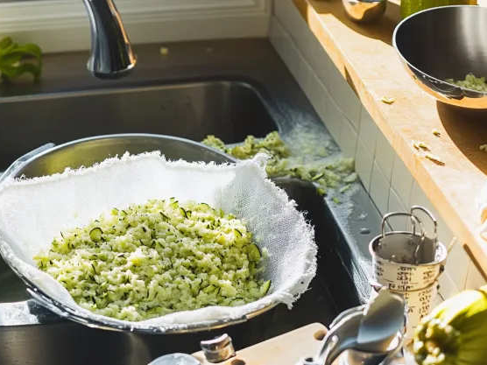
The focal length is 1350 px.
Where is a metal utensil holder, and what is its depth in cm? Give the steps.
Location: (410, 263)
Opposite edges: (405, 213), (410, 339)
Span in the image = sqrt((410 - 405)**2 + (339 - 213)**2) = 126 px
Real span ~ 11.2 cm
Depth = focal length * real span / span in the image = 1350 * 11.2 / 126 = 120.0 cm
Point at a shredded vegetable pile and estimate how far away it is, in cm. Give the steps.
Location: (158, 261)
Opposite edges: (37, 264), (266, 256)
Span in the image = sqrt((266 - 37)**2 + (264 - 256)**2) = 229 px
Real span ~ 22.8 cm
Depth = focal length * real span / span in the image = 1350 * 22.8 / 229 = 134.4 cm
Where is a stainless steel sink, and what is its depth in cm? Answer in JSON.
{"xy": [105, 119], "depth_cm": 176.7}
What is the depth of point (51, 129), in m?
1.753
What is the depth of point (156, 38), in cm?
185.3
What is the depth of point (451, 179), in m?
1.235
